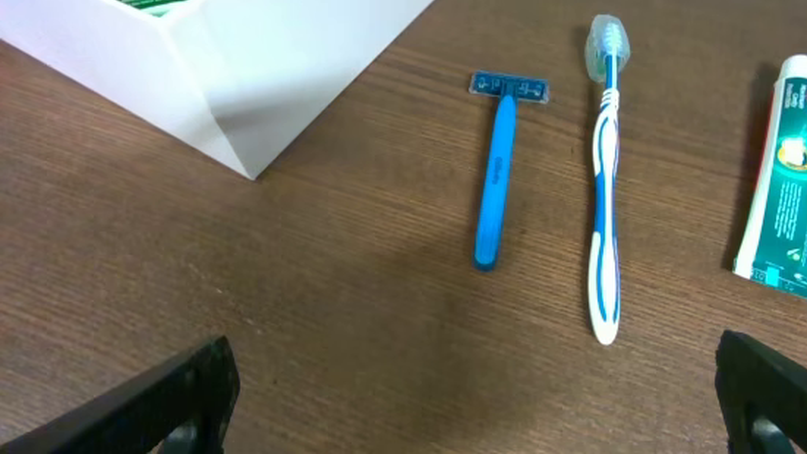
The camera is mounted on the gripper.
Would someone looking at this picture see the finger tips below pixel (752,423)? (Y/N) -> N
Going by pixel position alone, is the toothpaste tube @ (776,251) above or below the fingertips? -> above
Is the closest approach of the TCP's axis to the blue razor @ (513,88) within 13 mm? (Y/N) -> N
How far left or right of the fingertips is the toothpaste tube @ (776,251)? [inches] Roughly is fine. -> right by 5 in
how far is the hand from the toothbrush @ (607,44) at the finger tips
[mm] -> 219 mm
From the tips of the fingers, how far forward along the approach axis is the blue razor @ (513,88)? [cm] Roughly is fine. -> 19 cm
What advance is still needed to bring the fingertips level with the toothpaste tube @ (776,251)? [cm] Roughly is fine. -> 11 cm
